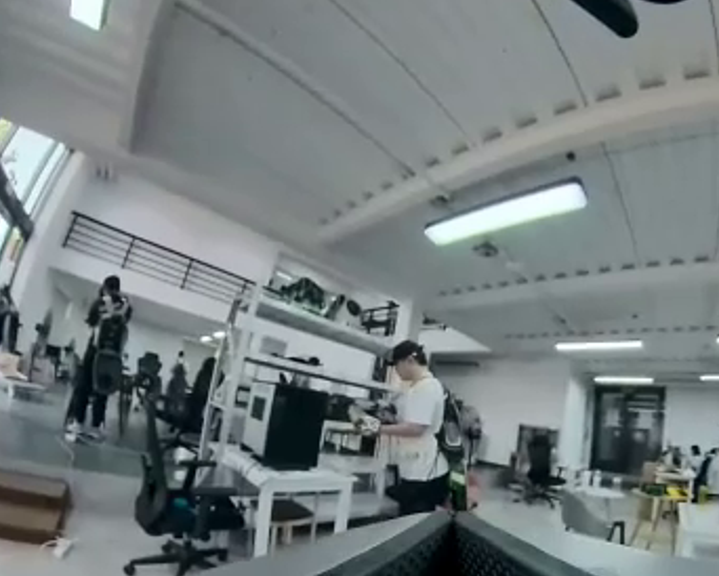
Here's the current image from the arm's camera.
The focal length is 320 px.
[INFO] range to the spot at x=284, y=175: 9.1 ft
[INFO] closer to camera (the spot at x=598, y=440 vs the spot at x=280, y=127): the spot at x=280, y=127
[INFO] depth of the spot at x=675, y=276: 6.8 ft
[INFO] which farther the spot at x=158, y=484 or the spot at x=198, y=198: the spot at x=198, y=198
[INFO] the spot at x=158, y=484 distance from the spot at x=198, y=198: 7.9 ft
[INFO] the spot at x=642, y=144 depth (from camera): 4.7 ft
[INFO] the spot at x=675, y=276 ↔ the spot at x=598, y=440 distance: 12.8 ft
